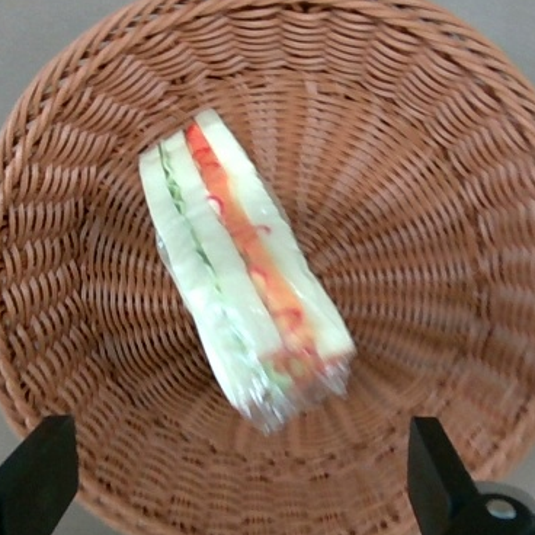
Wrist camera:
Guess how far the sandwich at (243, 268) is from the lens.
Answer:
Estimated at 216 millimeters.
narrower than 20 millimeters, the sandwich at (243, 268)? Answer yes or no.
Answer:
No.
